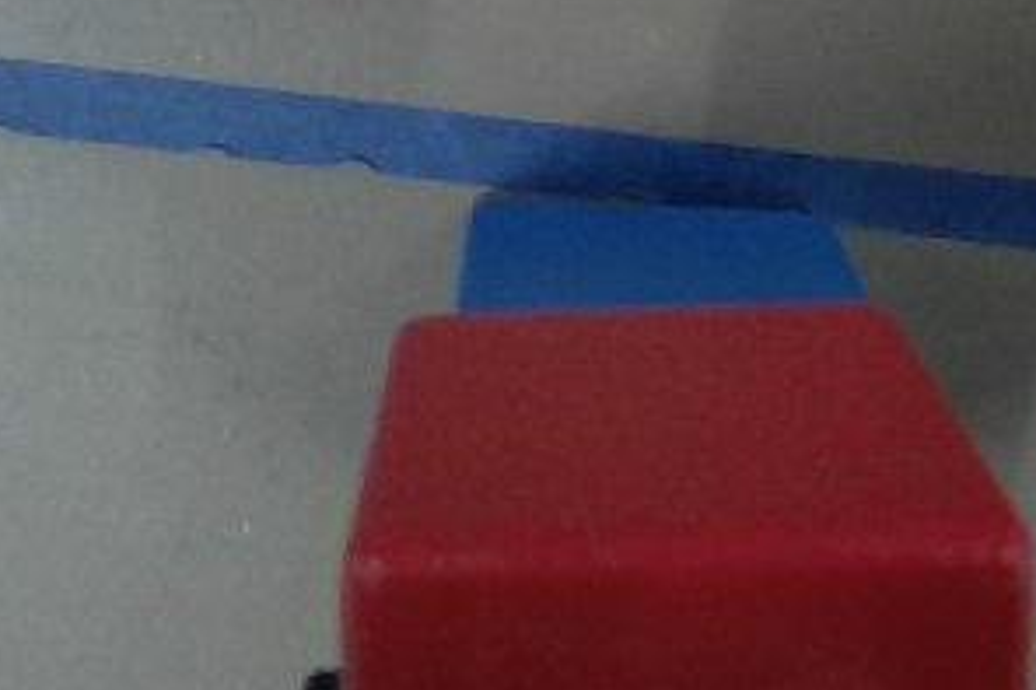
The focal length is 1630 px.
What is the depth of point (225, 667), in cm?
24.0
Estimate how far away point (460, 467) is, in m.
0.133
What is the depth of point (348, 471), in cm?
22.8
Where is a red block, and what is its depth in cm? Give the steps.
Position in the image: (691, 562)
Edge pixels: (348, 656), (1027, 656)
Size in the image = 1027 - 348 = 679 px
True size ≈ 5.1 cm
Distance from the camera = focal length × true size / size in the image = 1630 × 5.1 / 679 = 12.2 cm
